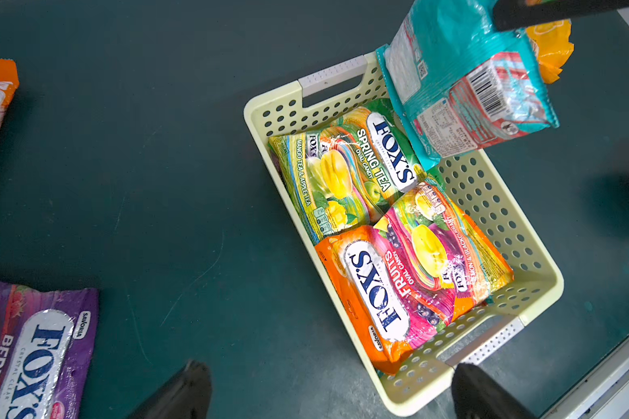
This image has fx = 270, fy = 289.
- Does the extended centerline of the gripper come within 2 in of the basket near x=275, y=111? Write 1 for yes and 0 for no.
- 0
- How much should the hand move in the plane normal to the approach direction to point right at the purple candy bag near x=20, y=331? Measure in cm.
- Left 26.8 cm; down 9.3 cm.
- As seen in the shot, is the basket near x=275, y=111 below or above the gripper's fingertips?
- Above.
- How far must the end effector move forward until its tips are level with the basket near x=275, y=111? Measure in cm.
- About 23.5 cm.
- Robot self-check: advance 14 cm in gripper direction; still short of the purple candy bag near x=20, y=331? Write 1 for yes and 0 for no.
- 0
